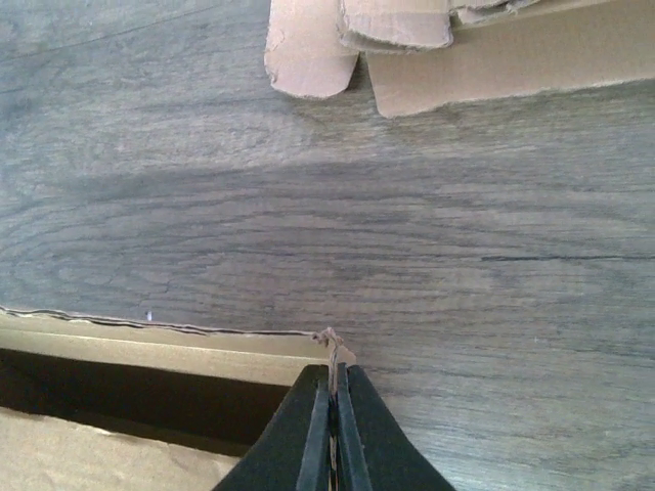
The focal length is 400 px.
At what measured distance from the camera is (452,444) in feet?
0.568

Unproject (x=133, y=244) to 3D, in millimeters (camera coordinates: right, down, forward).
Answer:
(-122, 0, 253)

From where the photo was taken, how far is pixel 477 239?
0.189m

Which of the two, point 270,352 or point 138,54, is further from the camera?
point 138,54

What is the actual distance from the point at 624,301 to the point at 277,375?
0.480ft

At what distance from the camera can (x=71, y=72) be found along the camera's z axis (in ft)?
1.024

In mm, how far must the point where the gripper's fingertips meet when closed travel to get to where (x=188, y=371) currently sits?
74

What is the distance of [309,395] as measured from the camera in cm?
7.5

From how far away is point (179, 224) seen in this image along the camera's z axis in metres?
0.246

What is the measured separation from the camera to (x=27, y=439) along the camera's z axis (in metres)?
0.147

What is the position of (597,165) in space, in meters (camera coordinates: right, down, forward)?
(0.124, -0.037, 0.180)

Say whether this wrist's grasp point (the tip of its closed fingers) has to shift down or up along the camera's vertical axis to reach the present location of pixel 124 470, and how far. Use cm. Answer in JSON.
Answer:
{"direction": "down", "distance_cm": 4.1}

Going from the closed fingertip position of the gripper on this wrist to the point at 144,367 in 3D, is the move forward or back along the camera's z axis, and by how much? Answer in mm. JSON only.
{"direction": "forward", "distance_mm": 59}

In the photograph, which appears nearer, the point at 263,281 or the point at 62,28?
the point at 263,281

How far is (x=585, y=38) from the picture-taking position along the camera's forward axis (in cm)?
18.2

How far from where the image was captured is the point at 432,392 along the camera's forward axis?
180 millimetres

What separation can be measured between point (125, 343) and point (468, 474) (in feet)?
0.489

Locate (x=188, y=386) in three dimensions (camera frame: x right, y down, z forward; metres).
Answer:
(-0.054, 0.056, 0.157)

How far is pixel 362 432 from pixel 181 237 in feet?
0.677

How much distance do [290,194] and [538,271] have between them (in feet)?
0.432

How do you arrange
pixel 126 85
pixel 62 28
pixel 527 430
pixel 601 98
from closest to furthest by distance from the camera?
pixel 527 430, pixel 601 98, pixel 126 85, pixel 62 28

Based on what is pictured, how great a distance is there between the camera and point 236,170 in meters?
0.241

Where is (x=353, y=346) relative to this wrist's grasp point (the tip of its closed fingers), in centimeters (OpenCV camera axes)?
(1.2, 1.5, 10.1)

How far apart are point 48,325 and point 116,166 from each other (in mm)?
159

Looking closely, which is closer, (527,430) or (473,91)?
(527,430)

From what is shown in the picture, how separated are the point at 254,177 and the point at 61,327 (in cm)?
12.8

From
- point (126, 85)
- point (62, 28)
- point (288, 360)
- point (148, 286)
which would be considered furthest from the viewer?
point (62, 28)
